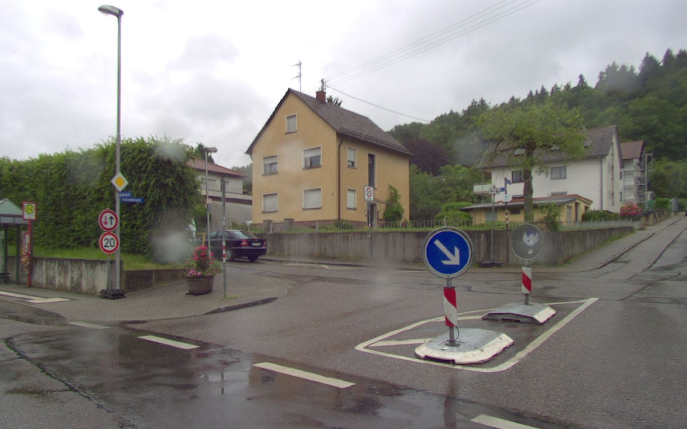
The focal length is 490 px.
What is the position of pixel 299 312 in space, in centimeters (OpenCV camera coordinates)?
(-94, 201, 1030)

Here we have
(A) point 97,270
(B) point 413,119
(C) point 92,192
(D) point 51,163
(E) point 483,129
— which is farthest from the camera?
(E) point 483,129

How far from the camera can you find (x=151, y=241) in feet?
51.5

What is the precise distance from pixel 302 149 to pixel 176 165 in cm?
1870

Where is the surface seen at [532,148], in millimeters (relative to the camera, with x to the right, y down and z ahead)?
(8881, -3032, 24399)

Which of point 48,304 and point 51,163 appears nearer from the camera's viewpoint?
point 48,304

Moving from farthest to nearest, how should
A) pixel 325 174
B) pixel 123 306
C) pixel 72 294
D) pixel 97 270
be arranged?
pixel 325 174 > pixel 72 294 > pixel 97 270 > pixel 123 306

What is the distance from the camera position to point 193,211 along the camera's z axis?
17454mm

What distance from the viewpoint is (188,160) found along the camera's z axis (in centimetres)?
1628

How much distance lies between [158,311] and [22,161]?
17.2m

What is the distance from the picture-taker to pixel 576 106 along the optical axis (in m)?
5.99

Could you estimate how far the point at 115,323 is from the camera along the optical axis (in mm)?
9752

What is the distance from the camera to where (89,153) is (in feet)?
59.9

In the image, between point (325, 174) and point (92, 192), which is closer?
point (92, 192)

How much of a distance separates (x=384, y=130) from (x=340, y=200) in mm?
25618

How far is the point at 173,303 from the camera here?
1213 centimetres

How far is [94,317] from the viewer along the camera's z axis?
416 inches

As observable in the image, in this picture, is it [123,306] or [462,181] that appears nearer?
[123,306]

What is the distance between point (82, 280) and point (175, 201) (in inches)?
148

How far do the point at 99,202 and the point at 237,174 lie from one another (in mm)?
31596

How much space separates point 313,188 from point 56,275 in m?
19.7

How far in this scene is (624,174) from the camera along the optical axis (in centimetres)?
7503

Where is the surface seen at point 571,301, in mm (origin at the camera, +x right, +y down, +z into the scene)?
(2653, 1000, 5999)
